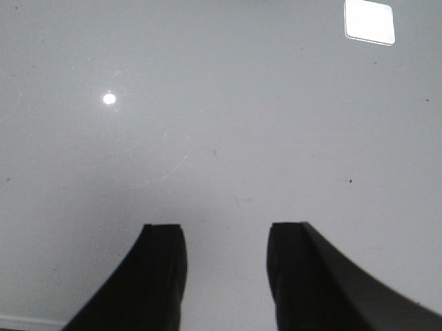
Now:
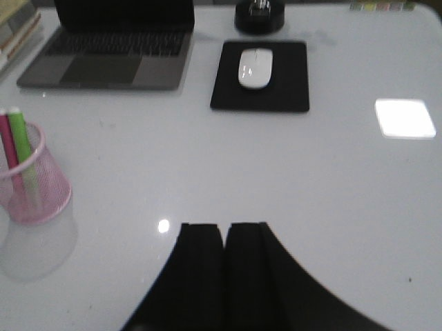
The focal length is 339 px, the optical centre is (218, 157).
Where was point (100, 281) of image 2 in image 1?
[19, 154]
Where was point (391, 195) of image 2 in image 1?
[339, 99]
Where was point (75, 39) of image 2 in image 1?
out of view
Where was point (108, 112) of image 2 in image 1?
out of view
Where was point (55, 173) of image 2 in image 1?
out of view
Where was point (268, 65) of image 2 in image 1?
out of view
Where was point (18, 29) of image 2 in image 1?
out of view
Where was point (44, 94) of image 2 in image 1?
out of view
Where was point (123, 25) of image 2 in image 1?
out of view
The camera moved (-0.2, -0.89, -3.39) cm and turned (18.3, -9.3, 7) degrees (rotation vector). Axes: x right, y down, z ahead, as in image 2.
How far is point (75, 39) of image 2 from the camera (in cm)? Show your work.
Match in image 1: out of view, so can't triangulate
Depth by eye ≈ 72.5 cm
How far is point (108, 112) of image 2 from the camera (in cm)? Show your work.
Match in image 1: out of view, so can't triangulate
Depth by eye ≈ 58.2 cm
